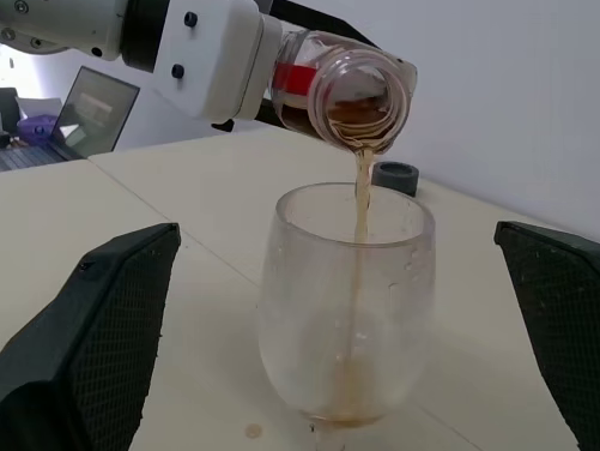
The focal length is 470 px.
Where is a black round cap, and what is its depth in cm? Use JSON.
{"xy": [397, 175], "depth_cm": 64.0}
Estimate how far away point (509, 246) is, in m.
0.10
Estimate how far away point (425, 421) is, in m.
0.29
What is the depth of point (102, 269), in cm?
7.4
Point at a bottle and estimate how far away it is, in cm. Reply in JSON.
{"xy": [340, 91], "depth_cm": 17.5}
